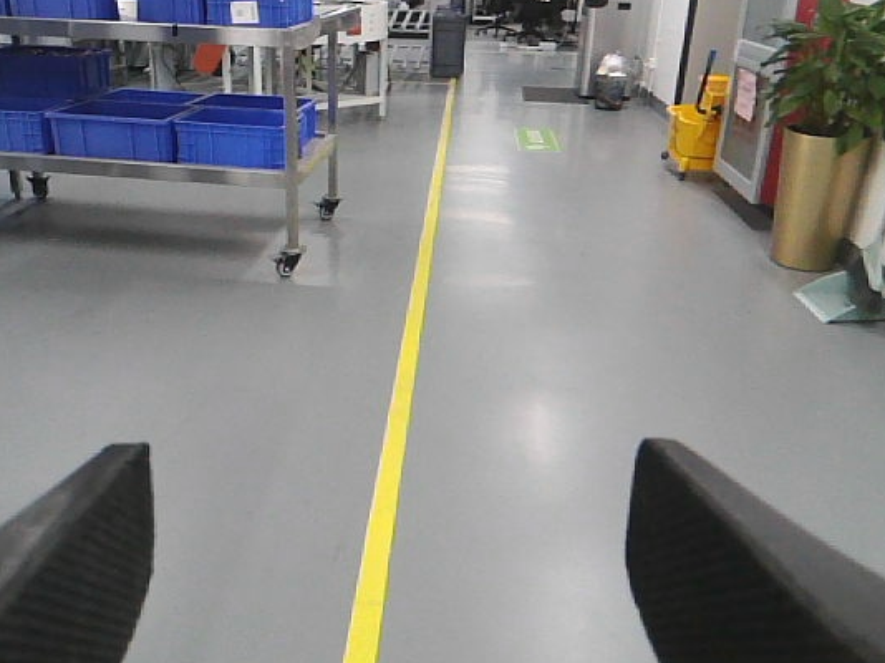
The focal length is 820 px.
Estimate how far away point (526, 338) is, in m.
2.659
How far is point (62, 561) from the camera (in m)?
0.088
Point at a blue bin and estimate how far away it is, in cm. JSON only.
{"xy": [100, 128], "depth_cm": 302.2}
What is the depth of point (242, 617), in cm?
151.8
